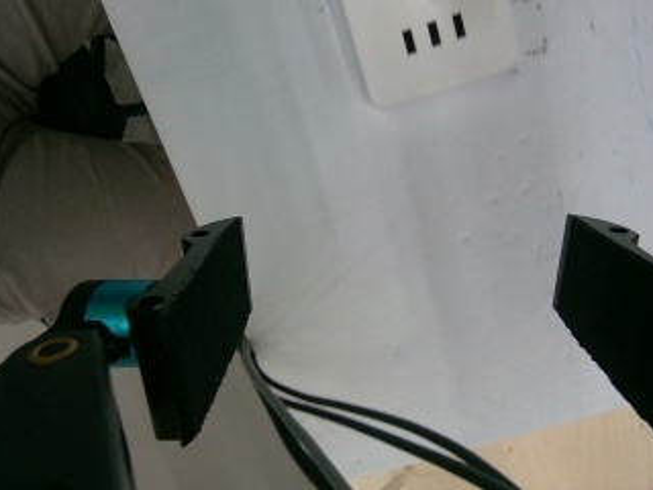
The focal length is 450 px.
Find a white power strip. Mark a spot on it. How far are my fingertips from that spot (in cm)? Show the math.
Where the fingertips would meet: at (393, 270), depth ≈ 11.2 cm
White power strip: at (433, 45), depth ≈ 24.2 cm
Forward = object depth - fingertip depth = 24.2 - 11.2 = 13.0 cm
Right of the fingertips ≈ 3.2 cm
Down from the fingertips ≈ -11.5 cm
Straight-line distance = sqrt(forward^2 + right^2 + down^2) = sqrt(13.0^2 + 3.2^2 + (-11.5)^2) = 17.6 cm
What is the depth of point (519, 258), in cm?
30.9
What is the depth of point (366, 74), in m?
0.245
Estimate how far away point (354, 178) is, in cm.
29.1
